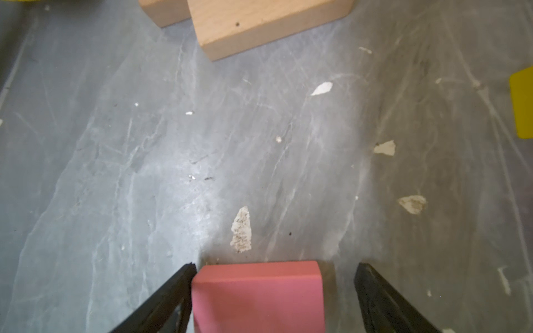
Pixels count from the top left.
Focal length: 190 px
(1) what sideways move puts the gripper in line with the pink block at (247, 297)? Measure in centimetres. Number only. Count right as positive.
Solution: -1.1
